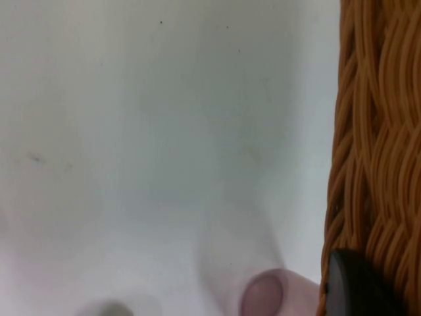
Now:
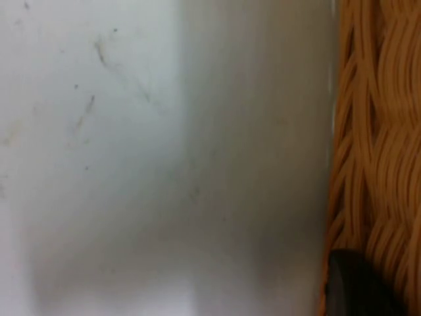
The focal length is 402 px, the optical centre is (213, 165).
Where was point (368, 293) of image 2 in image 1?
on the gripper
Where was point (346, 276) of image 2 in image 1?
on the gripper
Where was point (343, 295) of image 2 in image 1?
on the gripper
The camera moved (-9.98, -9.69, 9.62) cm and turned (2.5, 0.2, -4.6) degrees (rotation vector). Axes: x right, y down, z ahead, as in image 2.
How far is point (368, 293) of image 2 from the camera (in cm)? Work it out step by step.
Same point in image 1: it moves with the camera, so can't triangulate
Depth by eye: about 11.2 cm
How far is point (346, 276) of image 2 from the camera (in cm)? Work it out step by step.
Same point in image 1: it moves with the camera, so can't triangulate
Depth by eye: about 12.1 cm
